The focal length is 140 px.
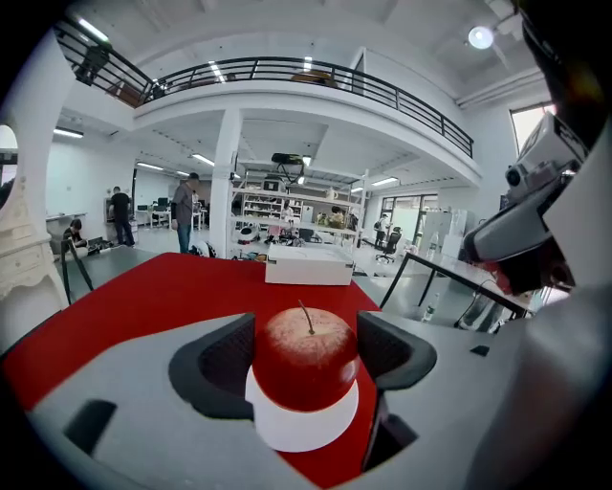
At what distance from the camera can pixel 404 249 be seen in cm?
479.3

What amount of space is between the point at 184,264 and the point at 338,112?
8.046ft

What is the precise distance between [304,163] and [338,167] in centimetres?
312.0

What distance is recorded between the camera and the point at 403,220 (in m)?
5.057

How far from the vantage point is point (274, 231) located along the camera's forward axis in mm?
4505

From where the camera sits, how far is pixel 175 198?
178.0cm

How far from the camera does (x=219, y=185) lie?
1761 mm

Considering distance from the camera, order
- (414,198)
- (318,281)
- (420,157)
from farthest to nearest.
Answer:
(414,198), (420,157), (318,281)

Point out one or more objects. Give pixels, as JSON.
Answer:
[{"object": "plate", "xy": [303, 432]}, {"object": "apple", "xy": [306, 353]}]

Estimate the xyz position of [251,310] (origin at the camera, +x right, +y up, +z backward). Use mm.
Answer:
(-111, -138, -270)

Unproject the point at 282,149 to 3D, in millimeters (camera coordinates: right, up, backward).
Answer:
(-645, 2577, -3554)

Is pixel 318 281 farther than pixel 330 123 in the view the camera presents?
No

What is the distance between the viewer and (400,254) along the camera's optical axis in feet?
15.840

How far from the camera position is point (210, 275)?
37.1 cm

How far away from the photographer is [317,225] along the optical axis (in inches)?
88.49

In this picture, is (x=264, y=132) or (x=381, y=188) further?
(x=381, y=188)

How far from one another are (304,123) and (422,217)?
192.58 inches

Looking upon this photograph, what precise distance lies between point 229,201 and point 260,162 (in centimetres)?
71.5
